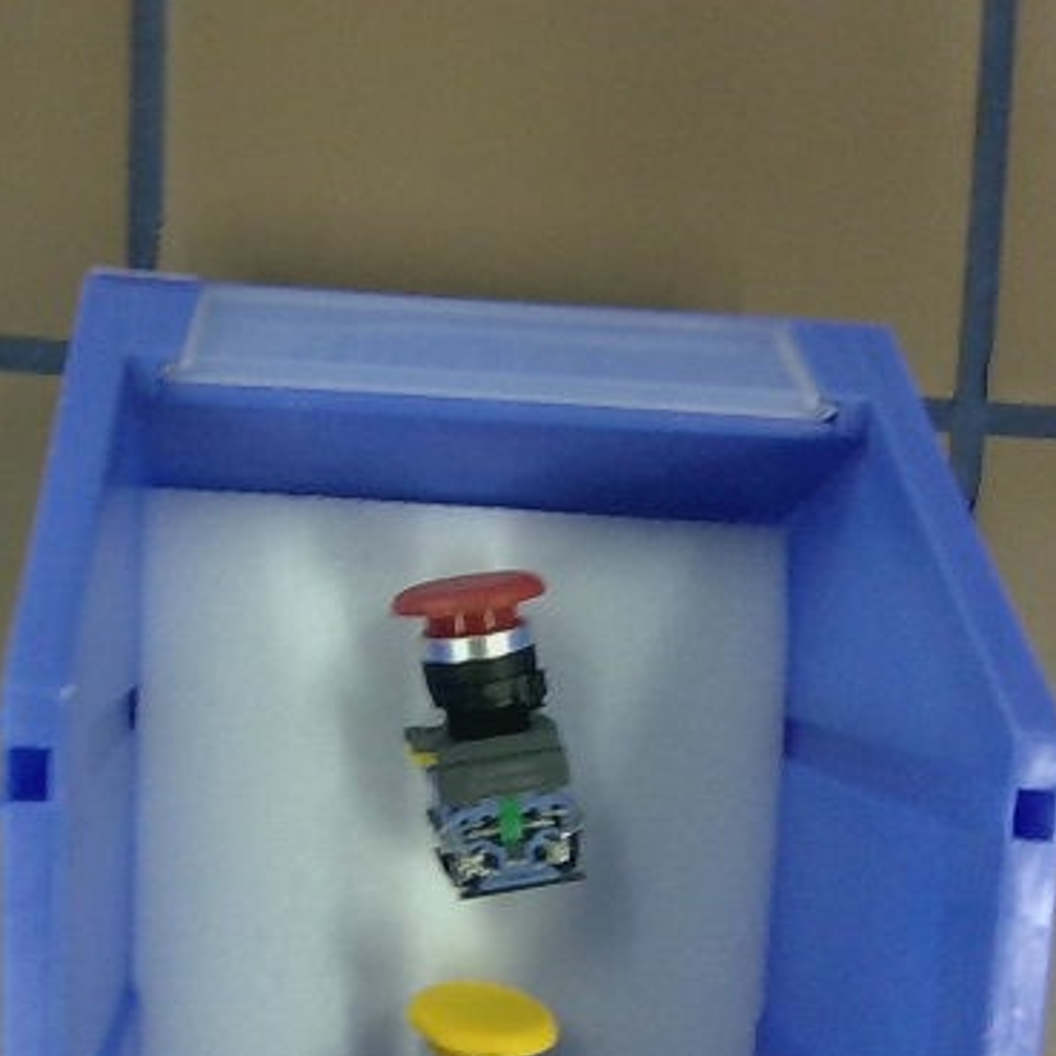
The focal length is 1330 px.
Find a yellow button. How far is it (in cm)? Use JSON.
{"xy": [482, 1025], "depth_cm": 34.1}
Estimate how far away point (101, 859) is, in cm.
29.7
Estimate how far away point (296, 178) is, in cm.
36.7
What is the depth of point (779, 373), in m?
0.322
